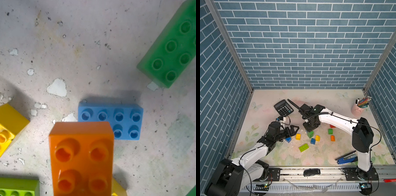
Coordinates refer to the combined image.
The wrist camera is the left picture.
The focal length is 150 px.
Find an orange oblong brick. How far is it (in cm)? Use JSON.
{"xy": [81, 159], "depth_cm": 7.4}
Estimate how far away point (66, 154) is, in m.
0.07
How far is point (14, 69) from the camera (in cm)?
15.6
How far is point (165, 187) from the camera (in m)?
0.19
